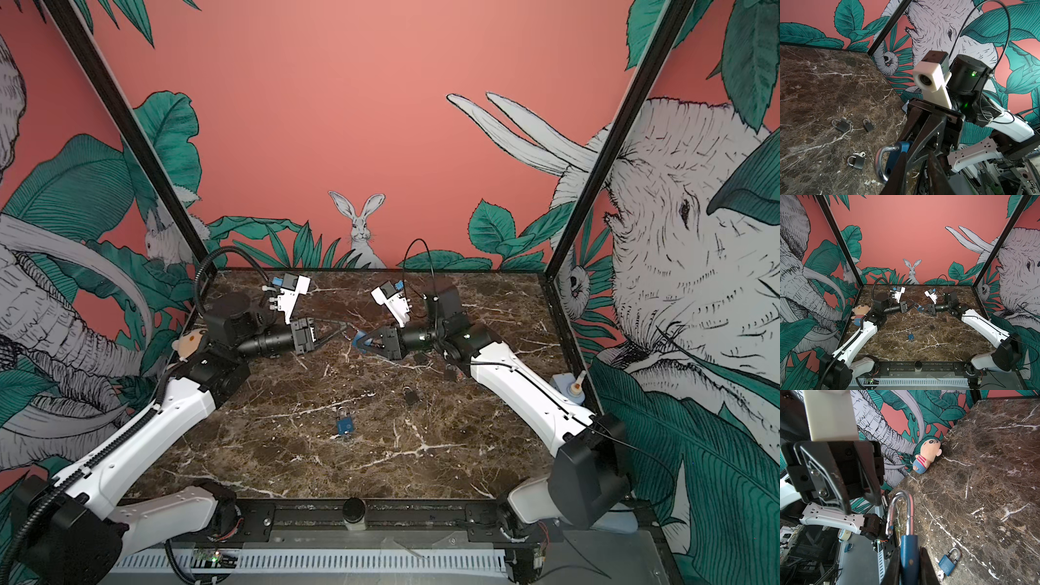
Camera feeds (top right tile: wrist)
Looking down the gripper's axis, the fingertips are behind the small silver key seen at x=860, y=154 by 18.7 cm.
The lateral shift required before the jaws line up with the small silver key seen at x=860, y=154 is 18.5 cm left.
